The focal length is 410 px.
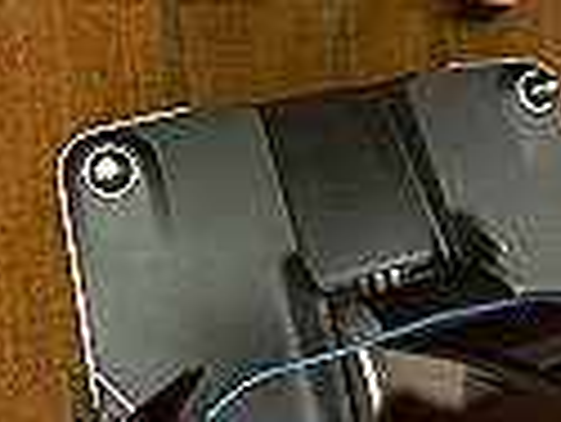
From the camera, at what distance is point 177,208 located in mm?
426

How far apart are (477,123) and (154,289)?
0.44m

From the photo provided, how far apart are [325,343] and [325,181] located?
0.20m

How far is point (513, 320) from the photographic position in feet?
0.96

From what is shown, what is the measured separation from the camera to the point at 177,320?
0.40 meters

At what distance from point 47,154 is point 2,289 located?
0.23 metres

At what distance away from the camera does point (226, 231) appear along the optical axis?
42.9cm

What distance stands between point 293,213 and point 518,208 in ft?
0.91

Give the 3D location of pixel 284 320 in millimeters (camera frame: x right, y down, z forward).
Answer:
(4, 111, 410)

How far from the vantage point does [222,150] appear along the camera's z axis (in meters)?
0.45

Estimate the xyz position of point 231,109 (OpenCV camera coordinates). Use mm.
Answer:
(-56, -114, 456)

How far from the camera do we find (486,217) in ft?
1.62

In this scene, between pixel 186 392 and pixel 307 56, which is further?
pixel 307 56

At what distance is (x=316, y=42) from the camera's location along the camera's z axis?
2.579 ft

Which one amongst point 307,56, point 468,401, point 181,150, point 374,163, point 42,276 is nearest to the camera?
point 468,401

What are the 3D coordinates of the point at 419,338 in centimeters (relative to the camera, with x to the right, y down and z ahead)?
(10.8, 10.0, 31.9)

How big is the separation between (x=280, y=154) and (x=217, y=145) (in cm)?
8.6

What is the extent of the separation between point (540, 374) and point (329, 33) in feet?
2.38

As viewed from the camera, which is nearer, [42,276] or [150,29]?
[42,276]

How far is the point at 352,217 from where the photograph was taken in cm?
48.5

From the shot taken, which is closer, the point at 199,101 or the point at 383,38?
the point at 199,101

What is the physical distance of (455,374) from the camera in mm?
256

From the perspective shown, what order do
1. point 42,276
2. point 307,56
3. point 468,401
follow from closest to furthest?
1. point 468,401
2. point 42,276
3. point 307,56
